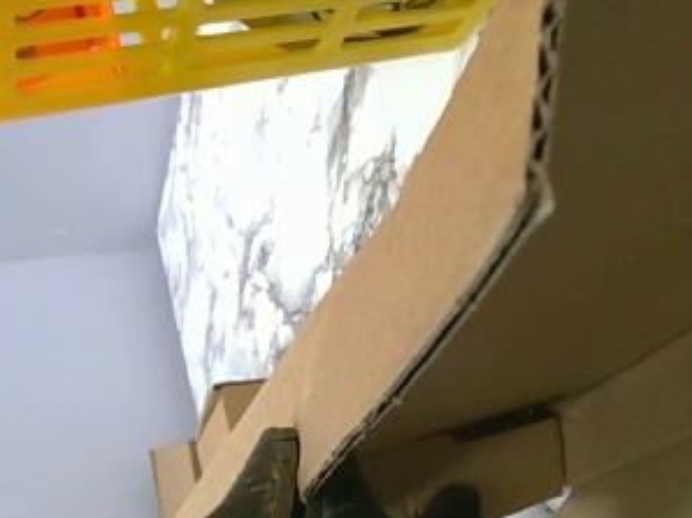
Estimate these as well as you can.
In this image, the depth of point (361, 412) is roughly 109 mm.
In this image, point (40, 370) is behind point (590, 126) by roughly 766 mm.
Point (342, 219) sits 472 mm from the camera.
